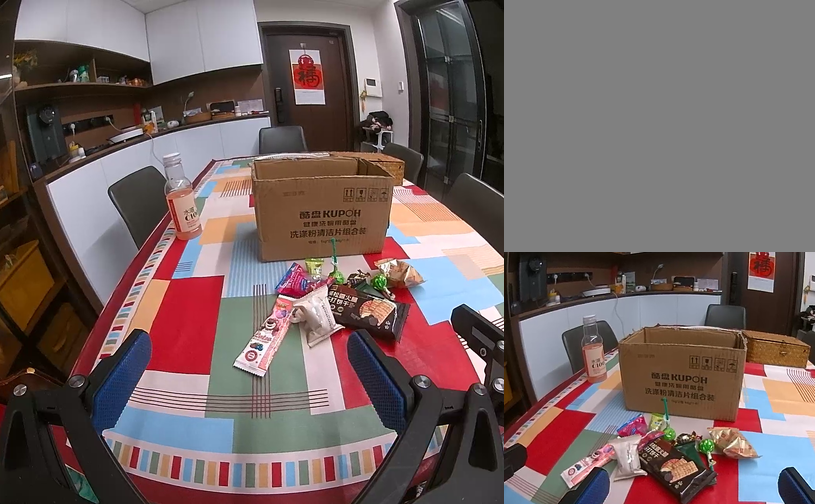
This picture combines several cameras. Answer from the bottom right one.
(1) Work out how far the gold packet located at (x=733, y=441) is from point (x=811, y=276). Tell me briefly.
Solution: Around 257.8 centimetres.
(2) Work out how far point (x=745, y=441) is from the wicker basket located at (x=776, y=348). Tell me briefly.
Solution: Around 50.5 centimetres.
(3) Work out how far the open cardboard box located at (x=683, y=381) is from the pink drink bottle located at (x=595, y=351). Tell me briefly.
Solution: Around 30.6 centimetres.
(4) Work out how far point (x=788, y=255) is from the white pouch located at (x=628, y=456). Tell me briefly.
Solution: Around 283.4 centimetres.
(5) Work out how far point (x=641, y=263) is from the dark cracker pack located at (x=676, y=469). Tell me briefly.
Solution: Around 261.8 centimetres.
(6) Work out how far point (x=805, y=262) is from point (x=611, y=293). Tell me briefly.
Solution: Around 219.0 centimetres.
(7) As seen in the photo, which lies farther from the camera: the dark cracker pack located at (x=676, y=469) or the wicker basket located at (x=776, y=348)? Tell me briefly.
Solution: My answer is the wicker basket.
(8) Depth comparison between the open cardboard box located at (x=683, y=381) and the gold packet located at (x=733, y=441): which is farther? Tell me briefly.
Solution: The open cardboard box is further.
